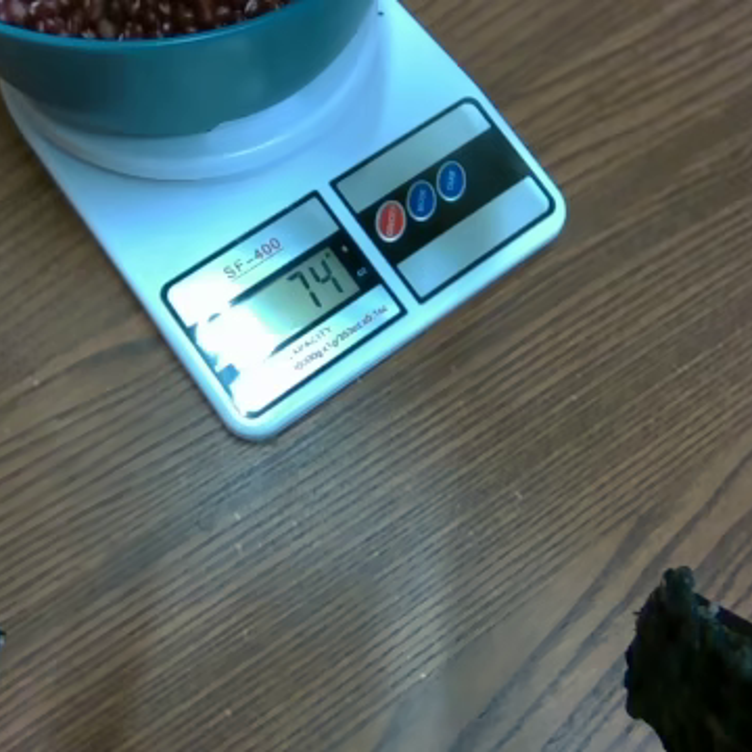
(1) sideways and vertical correction to aim the gripper at the blue bowl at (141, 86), in inches? Reply in plain English.
Solution: In its own frame, the gripper should go toward the blue bowl by 2.0 in left and 2.5 in up.
(2) How big is the gap between the gripper tips and the white scale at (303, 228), in inches? Reply in plain English.
Solution: Measured from the fingertips, the white scale is 6.7 in away.
(3) How far in the gripper's pointing direction does the blue bowl lie beyond the fingertips, in inches? Reply in plain English.
Solution: Only counting the approach direction, the blue bowl is forward of the fingertip plane by 5.0 in.
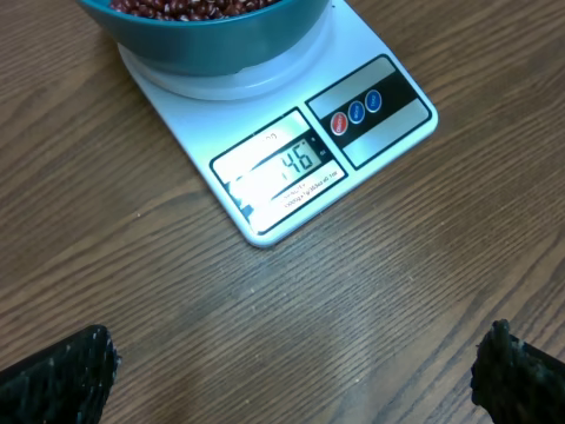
(4) sideways and vertical correction to aim the gripper at the white scale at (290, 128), in inches? Reply in plain English.
Solution: In its own frame, the gripper should go toward the white scale by 0.3 in left and 0.5 in up.
(5) How big is the gap between the gripper tips and the blue bowl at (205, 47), in inches? Reply in plain English.
Solution: Measured from the fingertips, the blue bowl is 5.9 in away.
(6) How far in the gripper's pointing direction does the white scale lie beyond the fingertips, in inches? Reply in plain English.
Solution: Only counting the approach direction, the white scale is forward of the fingertip plane by 6.7 in.
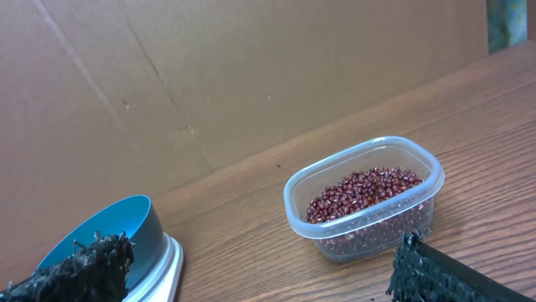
(7) How big is the gap between the gripper tips and the blue bowl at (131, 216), in inches? Reply in plain English.
Solution: Measured from the fingertips, the blue bowl is 16.0 in away.
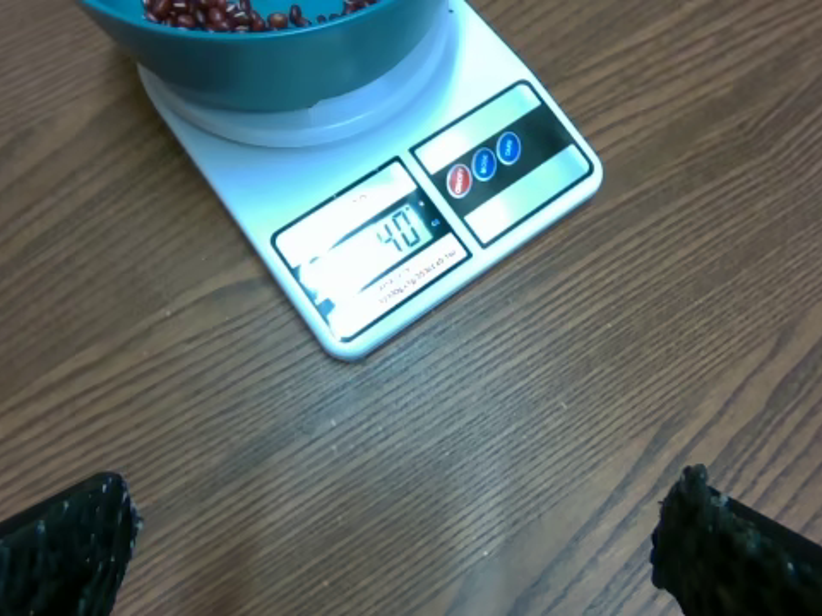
(8) How big is the gap between the gripper tips and the white scale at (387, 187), in inches? Reply in plain English.
Solution: Measured from the fingertips, the white scale is 6.8 in away.
